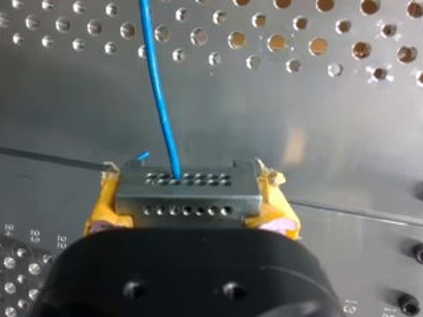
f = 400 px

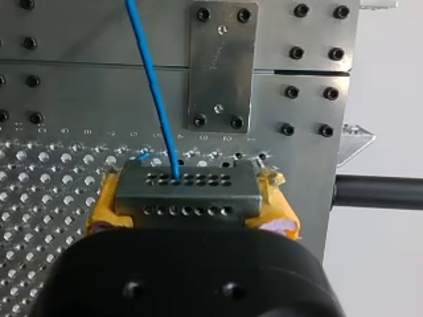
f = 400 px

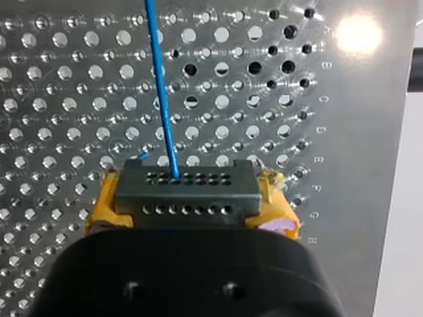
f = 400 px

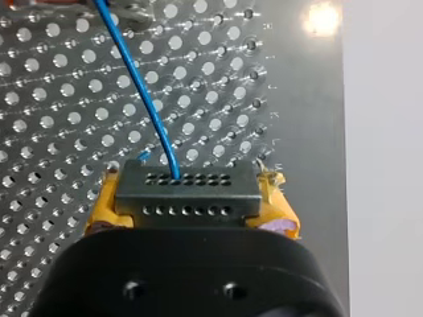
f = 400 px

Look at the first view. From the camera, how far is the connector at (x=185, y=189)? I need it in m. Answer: 0.120
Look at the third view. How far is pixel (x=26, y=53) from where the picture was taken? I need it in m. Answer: 0.253
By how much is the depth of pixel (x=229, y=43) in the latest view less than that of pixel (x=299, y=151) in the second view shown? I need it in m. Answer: 0.056
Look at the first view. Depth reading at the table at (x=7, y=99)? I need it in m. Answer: 0.245
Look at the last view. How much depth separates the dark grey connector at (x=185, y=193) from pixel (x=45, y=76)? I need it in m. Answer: 0.161
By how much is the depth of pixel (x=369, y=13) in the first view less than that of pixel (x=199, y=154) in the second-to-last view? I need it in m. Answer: 0.098
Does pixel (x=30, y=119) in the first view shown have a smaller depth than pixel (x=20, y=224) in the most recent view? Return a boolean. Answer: True
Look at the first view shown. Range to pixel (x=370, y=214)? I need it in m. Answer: 0.210
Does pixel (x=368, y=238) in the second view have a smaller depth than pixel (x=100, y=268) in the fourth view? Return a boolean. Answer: False
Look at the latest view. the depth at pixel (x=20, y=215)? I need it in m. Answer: 0.309
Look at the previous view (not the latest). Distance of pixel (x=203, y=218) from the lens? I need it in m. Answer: 0.118
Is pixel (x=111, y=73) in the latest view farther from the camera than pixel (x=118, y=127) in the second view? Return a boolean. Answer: False
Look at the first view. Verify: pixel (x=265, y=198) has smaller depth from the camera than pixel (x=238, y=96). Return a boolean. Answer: True
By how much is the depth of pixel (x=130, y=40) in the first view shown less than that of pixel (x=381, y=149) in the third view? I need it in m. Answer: 0.067
